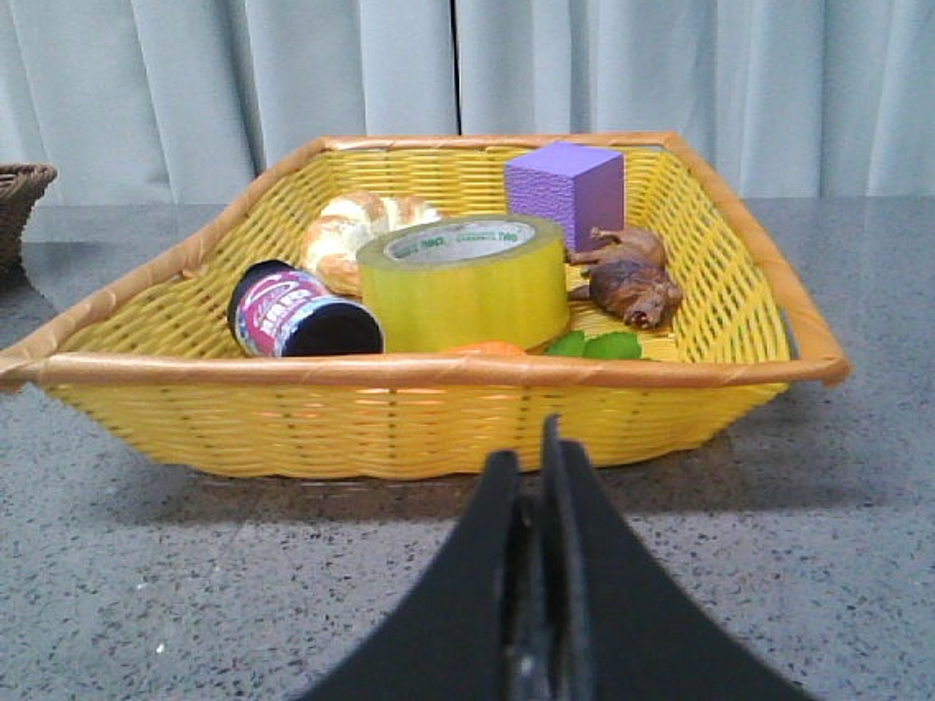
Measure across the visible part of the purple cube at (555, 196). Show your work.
Real span ≈ 8.0 cm
Edges: (507, 196), (624, 196)
Span in pixels = 624 - 507 = 117 px
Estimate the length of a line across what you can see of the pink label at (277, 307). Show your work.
Real span ≈ 4.4 cm
Edges: (242, 344), (309, 276)
Span in pixels = √((309 - 242)² + (344 - 276)²) = 95 px
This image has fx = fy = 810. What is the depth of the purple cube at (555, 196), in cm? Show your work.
Depth = focal length · real span / span in pixels = 810 · 8.0 / 117 = 55.4 cm
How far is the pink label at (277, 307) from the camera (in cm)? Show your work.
Depth = focal length · real span / span in pixels = 810 · 4.4 / 95 = 37.5 cm
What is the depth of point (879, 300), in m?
0.493
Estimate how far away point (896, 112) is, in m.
0.718
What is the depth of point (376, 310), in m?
0.406
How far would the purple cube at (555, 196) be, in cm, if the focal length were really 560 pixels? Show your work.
Depth = focal length · real span / span in pixels = 560 · 8.0 / 117 = 38.3 cm
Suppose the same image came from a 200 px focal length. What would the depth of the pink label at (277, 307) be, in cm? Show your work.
Depth = focal length · real span / span in pixels = 200 · 4.4 / 95 = 9.3 cm
